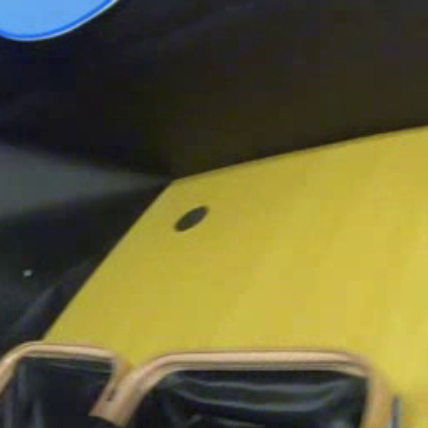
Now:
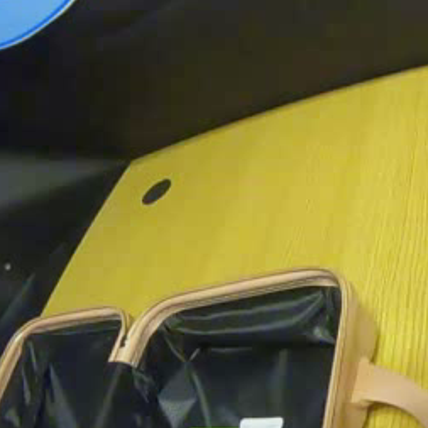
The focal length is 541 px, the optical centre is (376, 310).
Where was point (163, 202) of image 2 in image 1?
[196, 232]
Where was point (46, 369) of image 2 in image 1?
[32, 400]
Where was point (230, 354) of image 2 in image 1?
[235, 427]
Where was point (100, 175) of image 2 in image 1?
[137, 190]
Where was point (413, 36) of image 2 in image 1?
out of view
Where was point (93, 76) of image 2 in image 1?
[139, 83]
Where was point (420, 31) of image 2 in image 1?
out of view
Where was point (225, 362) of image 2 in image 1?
out of view
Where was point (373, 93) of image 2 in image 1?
out of view
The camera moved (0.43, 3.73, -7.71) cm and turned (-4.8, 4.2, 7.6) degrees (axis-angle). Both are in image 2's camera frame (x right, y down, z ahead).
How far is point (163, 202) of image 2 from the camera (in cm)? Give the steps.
Match in image 1: (196, 232)
Lens distortion: too large to triangulate
Depth ~ 73.4 cm
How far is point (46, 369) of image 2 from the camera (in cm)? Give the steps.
Match in image 1: (32, 400)
Lens distortion: too large to triangulate
Depth ~ 49.7 cm
